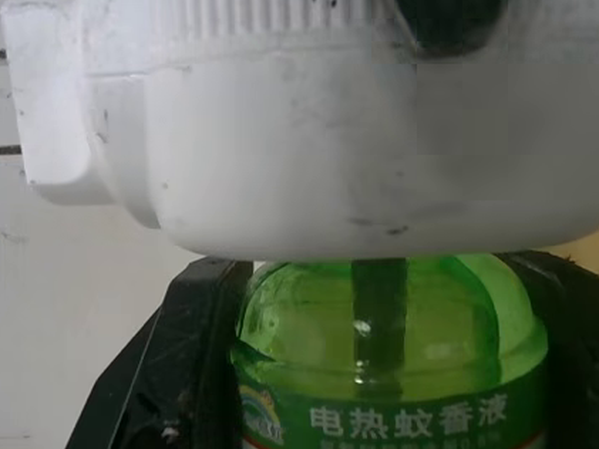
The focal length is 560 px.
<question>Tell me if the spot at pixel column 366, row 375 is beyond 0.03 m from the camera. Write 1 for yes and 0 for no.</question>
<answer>1</answer>
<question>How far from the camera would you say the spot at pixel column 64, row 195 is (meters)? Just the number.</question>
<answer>0.063</answer>
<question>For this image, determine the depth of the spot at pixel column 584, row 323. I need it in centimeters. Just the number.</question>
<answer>6.5</answer>
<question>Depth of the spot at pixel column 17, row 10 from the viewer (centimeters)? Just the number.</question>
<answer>6.1</answer>
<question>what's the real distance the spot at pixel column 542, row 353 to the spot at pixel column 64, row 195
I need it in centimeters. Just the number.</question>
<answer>5.8</answer>
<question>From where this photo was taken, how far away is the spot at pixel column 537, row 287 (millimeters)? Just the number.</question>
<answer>74</answer>
